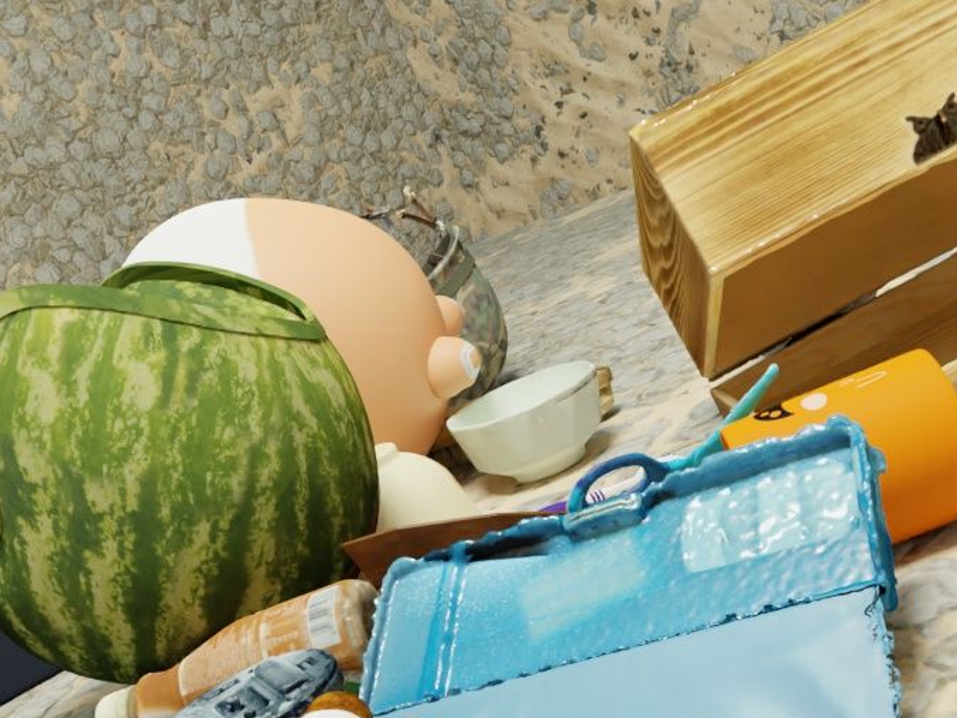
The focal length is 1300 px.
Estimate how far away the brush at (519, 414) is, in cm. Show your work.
Edges: (460, 449), (610, 374)
Actual size across the line of sight ≈ 13.8 cm
Apparent size = √((610 − 460)² + (449 − 374)²) = 168 px
Depth = focal length × actual size / apparent size = 1300 × 13.8 / 168 = 106.8 cm
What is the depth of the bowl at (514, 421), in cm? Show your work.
Edges: (455, 442), (599, 371)
Actual size across the line of sight ≈ 11.7 cm
Apparent size = √((599 − 455)² + (442 − 371)²) = 161 px
Depth = focal length × actual size / apparent size = 1300 × 11.7 / 161 = 94.5 cm
